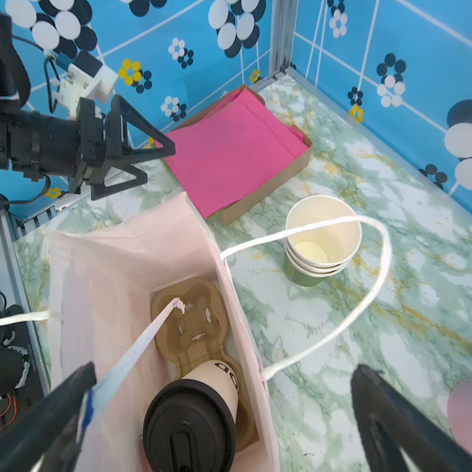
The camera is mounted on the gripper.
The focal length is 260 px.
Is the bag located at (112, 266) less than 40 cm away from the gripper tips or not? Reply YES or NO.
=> YES.
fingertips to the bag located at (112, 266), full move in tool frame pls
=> Left by 11.3 cm, down by 7.1 cm, forward by 17.5 cm.
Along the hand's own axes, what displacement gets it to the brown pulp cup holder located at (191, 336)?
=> Left by 3.9 cm, down by 23.5 cm, forward by 23.8 cm.
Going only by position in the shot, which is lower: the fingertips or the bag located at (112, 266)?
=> The fingertips.
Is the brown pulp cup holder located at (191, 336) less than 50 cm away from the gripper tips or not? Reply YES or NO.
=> YES.
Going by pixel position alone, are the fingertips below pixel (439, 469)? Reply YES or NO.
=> NO.
